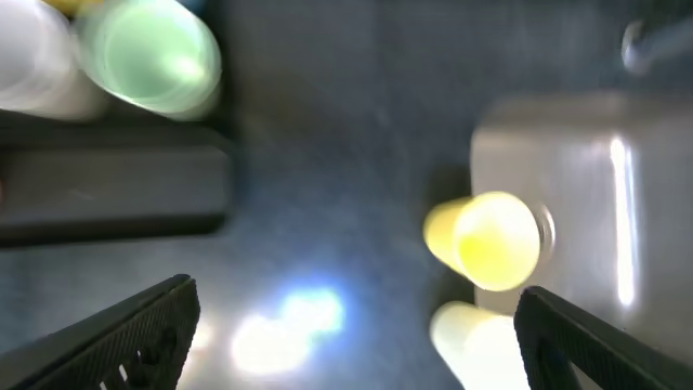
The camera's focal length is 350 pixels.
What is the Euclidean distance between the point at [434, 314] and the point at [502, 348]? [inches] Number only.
3.8
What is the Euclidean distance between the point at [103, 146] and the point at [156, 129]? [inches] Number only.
1.8
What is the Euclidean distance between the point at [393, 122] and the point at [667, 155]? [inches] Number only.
15.6
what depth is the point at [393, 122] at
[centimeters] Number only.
36.8
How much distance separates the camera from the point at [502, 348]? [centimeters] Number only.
27.1
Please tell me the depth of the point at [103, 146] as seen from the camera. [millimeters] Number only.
299
